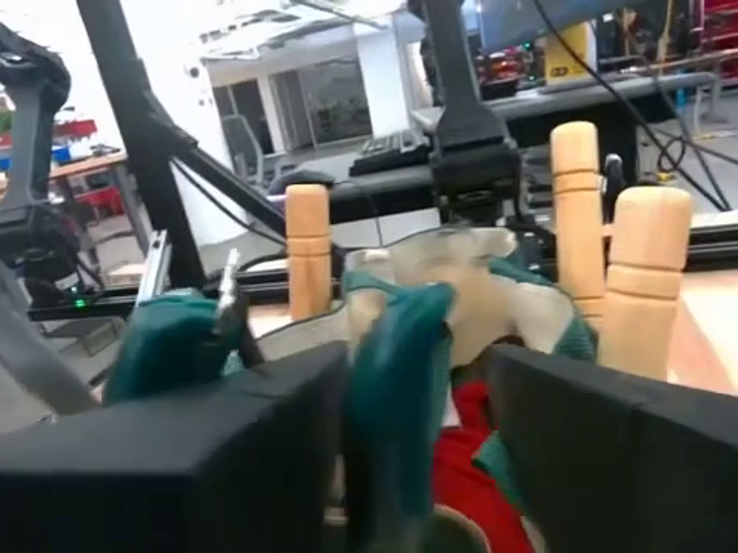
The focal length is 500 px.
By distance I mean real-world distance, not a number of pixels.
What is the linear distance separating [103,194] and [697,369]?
15.434 ft

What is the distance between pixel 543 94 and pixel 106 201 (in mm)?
4178

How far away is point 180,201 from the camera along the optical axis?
0.594m

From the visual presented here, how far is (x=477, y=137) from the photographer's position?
47.5cm

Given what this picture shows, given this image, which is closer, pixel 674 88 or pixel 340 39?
pixel 674 88

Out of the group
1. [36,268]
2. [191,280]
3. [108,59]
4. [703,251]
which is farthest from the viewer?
[36,268]

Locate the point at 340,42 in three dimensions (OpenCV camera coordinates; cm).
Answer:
(-25.2, -207.8, 443.3)

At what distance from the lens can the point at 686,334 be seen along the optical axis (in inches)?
14.72

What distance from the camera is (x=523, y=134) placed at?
0.851 m

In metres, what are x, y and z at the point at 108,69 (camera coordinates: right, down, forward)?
(-0.281, -0.223, 0.539)

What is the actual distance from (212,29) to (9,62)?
419.8cm

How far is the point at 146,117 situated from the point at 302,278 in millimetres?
470

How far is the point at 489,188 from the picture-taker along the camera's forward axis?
0.500 m

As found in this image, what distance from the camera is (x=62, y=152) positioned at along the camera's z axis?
134.61 inches

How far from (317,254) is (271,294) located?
0.430 m

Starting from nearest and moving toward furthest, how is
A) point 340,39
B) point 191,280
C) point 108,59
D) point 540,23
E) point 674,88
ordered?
point 108,59 → point 191,280 → point 674,88 → point 540,23 → point 340,39

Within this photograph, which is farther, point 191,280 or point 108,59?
point 191,280

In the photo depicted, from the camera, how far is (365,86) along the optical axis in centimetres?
454.9

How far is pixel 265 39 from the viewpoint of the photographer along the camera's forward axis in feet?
14.390

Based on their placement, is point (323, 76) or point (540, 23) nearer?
point (540, 23)

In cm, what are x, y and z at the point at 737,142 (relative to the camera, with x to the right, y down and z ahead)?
(323.5, -118.3, 434.0)

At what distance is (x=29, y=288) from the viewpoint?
69.8 cm

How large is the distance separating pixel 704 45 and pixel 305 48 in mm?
3546
